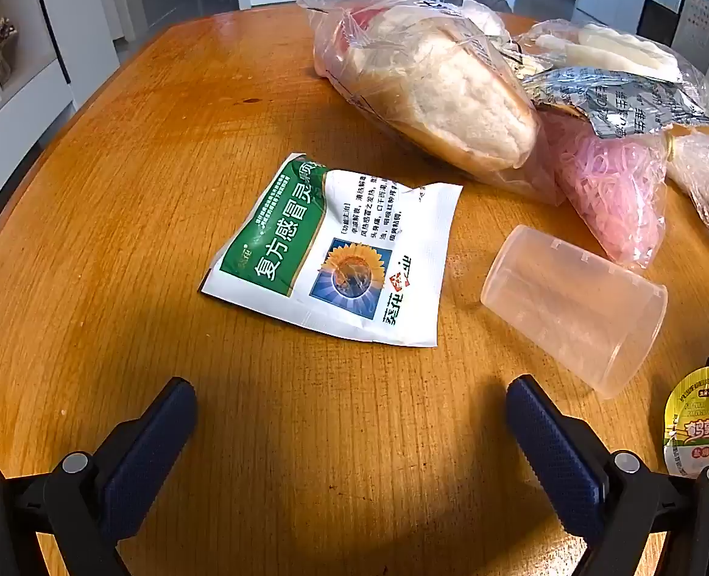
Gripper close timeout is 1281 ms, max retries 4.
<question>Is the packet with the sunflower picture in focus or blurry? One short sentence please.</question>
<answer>The packet is in focus, and its larger print is sharp.</answer>
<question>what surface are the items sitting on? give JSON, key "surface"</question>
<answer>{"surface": "wooden tabletop"}</answer>
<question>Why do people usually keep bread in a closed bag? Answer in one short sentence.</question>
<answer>A closed bag slows the bread from drying out and going stale.</answer>
<question>From the round wooden table near x=241, y=94, how far is the point at x=243, y=430? A rough figure will do.</question>
<answer>20 centimeters</answer>
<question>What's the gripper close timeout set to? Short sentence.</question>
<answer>The gripper close timeout is set to 1281 ms.</answer>
<question>What is the depth value of the round wooden table near x=241, y=94? A rough figure will do.</question>
<answer>21 centimeters</answer>
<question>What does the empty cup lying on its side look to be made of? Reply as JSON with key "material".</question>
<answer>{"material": "translucent plastic"}</answer>
<question>Tell me how far into the scene the point at x=396, y=302 sits, measured from the camera. A rough figure will do.</question>
<answer>13 centimeters</answer>
<question>What's the camera depth reading for the point at x=243, y=430? A rough figure will do.</question>
<answer>11 centimeters</answer>
